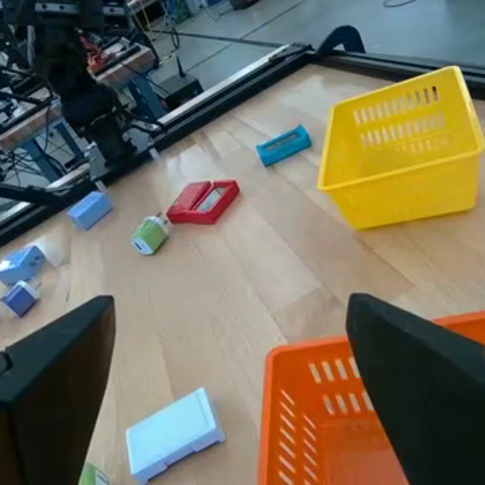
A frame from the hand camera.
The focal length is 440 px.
1. A time-of-flight sensor at the camera times light round trips. Which gives the longer round trip: the digital display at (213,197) or the pale blue block at (179,430)?
a: the digital display
b: the pale blue block
a
2. With only the camera's flash lighting them and equally reflective surfaces, which should I tell someone will look brighter, the digital display or the pale blue block at (179,430)?
a: the pale blue block
b: the digital display
a
